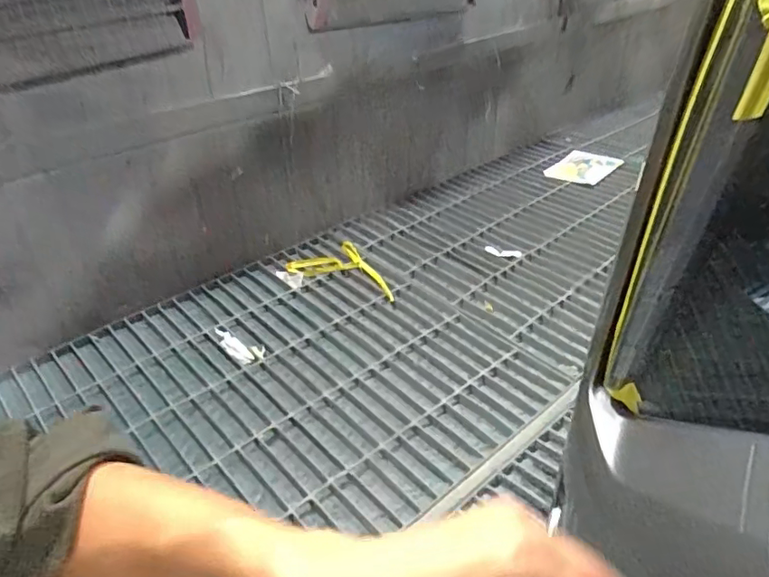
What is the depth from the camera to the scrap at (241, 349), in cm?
136.2
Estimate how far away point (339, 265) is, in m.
1.554
